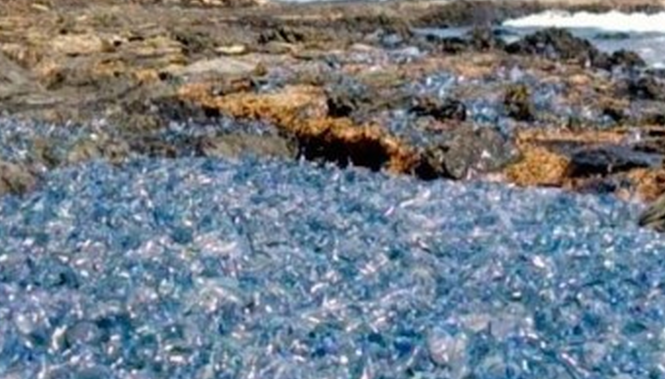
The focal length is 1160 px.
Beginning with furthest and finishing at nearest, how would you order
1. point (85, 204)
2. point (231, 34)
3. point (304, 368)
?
point (231, 34) → point (85, 204) → point (304, 368)

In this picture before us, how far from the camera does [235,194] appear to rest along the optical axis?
942cm

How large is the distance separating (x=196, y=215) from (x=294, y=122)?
5.19 m

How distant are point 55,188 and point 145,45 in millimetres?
10780

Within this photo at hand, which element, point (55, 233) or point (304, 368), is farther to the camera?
point (55, 233)

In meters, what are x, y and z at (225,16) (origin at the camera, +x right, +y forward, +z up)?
(-3.17, 34.84, 5.12)

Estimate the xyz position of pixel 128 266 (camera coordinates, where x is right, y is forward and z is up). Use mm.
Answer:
(-1209, 6855, -457)

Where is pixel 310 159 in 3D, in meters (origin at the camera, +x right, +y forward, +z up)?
(-0.25, 13.02, 0.34)

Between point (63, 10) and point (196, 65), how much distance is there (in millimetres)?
14118

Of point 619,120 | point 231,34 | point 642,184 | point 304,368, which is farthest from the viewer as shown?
point 231,34

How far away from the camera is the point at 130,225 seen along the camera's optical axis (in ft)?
26.6

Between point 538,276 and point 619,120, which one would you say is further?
point 619,120

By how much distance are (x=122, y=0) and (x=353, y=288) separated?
34.1 metres

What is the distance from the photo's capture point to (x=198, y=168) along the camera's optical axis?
10.9 m

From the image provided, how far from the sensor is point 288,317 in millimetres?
5951

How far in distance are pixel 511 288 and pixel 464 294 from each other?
12.0 inches

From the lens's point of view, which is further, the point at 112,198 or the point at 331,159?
the point at 331,159

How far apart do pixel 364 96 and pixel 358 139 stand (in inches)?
63.1

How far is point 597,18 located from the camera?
200 feet

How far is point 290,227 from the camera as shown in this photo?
27.4 ft

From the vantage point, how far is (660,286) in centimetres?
715

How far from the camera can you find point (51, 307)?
230 inches

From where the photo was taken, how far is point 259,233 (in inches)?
318
